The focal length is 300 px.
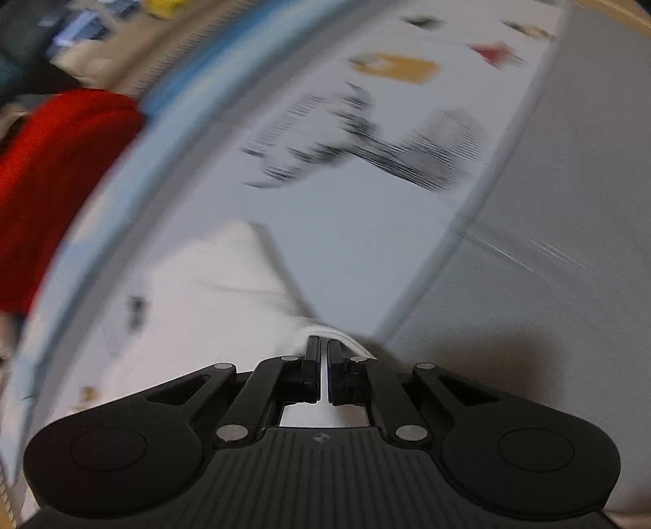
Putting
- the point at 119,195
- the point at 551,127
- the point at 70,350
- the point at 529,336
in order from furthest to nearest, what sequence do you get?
the point at 119,195 → the point at 70,350 → the point at 551,127 → the point at 529,336

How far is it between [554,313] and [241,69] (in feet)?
1.902

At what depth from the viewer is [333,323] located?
0.225 meters

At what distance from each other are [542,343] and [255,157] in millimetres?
345

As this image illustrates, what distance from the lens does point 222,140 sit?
0.395m

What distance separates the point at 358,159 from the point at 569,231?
20.2 cm

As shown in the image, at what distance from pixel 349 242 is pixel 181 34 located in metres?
1.109

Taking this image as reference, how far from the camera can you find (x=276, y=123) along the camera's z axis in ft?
1.178

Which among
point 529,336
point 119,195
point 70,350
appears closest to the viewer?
point 529,336

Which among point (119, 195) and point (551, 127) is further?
point (119, 195)

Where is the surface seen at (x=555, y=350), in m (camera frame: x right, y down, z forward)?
(0.155, 0.053, 0.154)

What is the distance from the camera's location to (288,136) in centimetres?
33.7

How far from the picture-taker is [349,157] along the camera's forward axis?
0.940 feet

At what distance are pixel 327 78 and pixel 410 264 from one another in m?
0.310

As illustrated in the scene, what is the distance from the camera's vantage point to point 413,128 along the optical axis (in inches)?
10.74

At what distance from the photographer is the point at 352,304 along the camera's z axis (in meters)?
0.225

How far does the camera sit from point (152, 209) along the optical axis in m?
0.398

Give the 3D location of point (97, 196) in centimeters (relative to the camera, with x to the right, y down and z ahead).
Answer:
(-45.0, -15.1, 47.9)

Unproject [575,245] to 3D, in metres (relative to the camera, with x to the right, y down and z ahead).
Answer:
(0.192, -0.019, 0.172)

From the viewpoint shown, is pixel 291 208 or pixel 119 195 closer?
pixel 291 208

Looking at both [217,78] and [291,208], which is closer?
[291,208]

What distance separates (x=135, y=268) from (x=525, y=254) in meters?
0.434

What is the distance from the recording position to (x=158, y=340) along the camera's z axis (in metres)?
0.285
